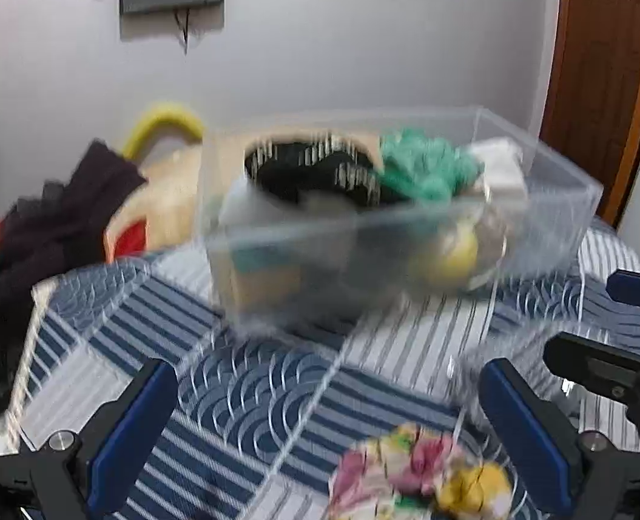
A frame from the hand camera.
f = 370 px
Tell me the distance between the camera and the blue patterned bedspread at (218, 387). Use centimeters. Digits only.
19
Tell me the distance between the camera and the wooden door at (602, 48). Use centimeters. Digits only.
134
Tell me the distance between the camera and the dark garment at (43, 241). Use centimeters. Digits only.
59
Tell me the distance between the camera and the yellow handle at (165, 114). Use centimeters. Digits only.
131
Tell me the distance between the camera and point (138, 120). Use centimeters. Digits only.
129
